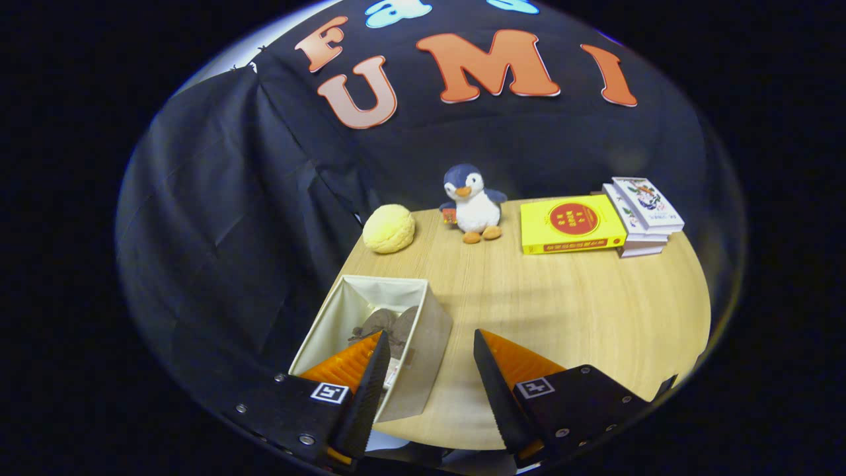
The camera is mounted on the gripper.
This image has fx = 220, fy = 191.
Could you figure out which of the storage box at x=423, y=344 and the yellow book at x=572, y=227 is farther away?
yellow book
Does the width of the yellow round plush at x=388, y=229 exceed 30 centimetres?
No
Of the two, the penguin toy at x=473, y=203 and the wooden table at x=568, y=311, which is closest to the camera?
wooden table
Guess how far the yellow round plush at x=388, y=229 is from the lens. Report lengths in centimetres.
58.9
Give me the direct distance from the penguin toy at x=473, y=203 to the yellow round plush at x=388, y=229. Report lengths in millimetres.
240
